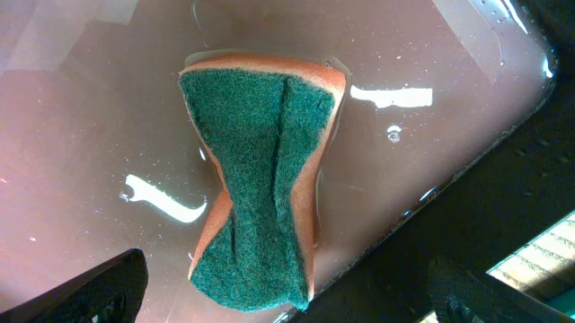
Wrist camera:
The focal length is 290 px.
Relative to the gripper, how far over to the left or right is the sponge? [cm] left 0.7 centimetres
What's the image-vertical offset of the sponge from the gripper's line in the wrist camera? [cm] up 5.1 centimetres
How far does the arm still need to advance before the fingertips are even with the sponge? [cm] approximately 1.6 centimetres
